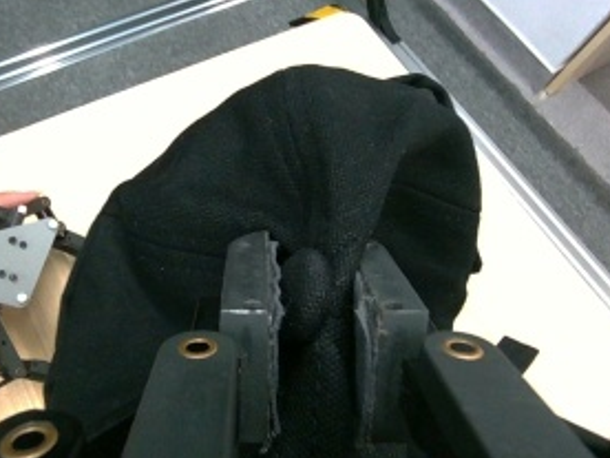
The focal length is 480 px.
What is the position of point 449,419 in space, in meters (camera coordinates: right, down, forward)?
(0.018, 0.024, 0.062)

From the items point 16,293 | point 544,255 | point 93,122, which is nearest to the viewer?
point 16,293

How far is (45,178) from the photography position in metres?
0.427

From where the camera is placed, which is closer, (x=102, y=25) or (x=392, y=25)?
(x=102, y=25)

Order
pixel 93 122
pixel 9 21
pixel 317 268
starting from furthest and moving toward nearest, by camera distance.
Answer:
1. pixel 9 21
2. pixel 93 122
3. pixel 317 268

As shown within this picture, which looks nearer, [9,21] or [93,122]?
[93,122]

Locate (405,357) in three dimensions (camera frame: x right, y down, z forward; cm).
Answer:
(1.6, 2.1, 7.9)

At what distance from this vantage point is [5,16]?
4.029ft

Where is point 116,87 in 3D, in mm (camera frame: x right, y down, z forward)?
(-491, -367, 1215)

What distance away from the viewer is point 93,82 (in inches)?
47.55

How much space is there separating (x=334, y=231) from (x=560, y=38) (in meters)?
1.507

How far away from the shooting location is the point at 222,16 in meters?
1.383

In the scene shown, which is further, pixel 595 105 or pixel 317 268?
pixel 595 105

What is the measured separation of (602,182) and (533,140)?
210 millimetres

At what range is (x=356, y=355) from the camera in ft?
0.287

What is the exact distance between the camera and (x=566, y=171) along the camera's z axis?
1.362m

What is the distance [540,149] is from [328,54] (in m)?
1.026

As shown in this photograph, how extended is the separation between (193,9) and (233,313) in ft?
4.750

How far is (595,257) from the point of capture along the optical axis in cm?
125.7

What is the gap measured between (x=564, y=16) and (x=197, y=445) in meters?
1.537

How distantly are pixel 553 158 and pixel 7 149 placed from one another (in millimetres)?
1345

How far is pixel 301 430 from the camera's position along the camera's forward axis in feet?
0.286

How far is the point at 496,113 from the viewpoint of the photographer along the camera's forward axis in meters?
1.401
